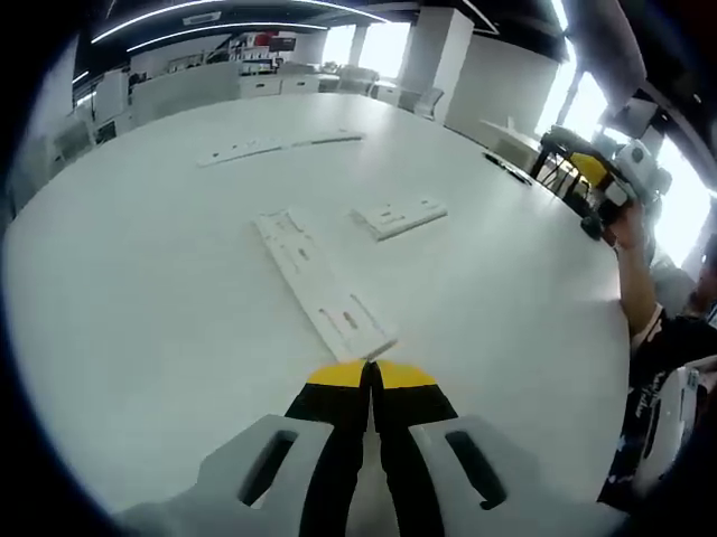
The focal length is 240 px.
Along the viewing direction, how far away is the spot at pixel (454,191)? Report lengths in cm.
31.1
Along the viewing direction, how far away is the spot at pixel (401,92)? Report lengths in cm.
245.9
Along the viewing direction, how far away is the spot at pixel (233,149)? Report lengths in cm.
29.0
